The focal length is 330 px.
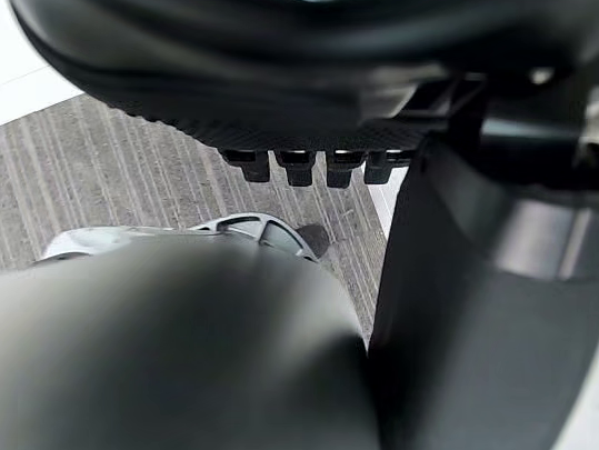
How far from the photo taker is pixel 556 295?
0.127ft

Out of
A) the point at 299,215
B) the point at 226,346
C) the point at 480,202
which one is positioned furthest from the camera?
the point at 299,215

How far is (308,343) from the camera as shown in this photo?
7.3 cm

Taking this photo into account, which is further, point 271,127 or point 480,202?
point 271,127

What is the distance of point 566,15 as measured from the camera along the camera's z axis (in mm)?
38

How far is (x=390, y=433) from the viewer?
2.40 inches

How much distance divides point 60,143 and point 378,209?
636 mm

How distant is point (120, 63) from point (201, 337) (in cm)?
4.8

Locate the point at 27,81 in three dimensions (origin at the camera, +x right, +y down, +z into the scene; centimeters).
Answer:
(-48.6, -25.6, 62.9)

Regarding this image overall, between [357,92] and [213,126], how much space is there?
3.4 cm

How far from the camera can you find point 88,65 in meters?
0.054

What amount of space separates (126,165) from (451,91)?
2.366 feet

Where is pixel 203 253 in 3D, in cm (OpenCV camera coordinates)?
(-2.6, 0.8, 9.1)

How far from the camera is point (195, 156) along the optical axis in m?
0.654

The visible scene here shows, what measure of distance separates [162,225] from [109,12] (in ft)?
2.146

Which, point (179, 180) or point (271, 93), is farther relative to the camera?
point (179, 180)

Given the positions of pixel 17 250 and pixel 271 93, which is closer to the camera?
pixel 271 93

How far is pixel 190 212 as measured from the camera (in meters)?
0.649

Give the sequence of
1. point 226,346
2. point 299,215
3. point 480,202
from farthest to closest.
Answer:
point 299,215 > point 226,346 > point 480,202

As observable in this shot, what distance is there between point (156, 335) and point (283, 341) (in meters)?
0.025

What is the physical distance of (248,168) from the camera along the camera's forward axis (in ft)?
0.421

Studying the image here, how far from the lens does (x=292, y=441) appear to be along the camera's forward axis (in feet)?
0.179

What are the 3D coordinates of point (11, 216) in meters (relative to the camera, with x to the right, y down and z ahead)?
(-0.573, -0.016, 0.691)
